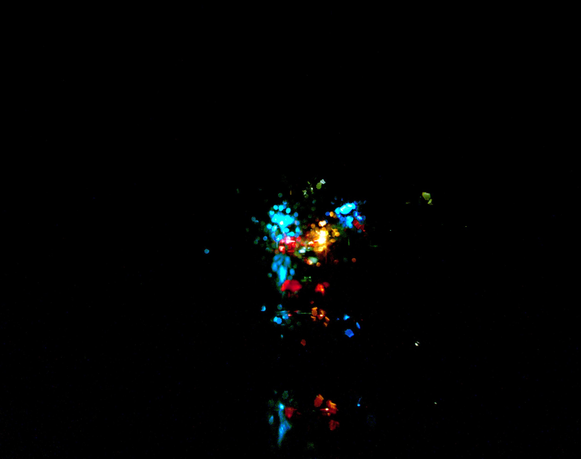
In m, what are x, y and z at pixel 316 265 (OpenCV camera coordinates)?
(0.93, 1.55, 9.08)

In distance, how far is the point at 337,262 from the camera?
362 inches

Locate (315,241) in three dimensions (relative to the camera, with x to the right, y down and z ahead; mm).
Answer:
(877, 580, 9240)

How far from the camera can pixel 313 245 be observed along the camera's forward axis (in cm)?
917

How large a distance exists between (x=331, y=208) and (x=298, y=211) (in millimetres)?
6267

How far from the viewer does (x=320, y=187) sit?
136 feet

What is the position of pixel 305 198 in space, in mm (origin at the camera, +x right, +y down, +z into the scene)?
(2015, -5538, 41593)

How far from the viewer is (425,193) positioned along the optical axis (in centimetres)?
645

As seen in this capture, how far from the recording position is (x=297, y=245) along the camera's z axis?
9.28 metres

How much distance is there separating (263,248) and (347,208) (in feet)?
85.8

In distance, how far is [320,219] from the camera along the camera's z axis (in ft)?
135

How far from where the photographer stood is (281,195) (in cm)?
4241

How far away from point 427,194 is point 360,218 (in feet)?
136

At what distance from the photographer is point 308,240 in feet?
30.4

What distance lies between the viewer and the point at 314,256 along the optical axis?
9175 mm
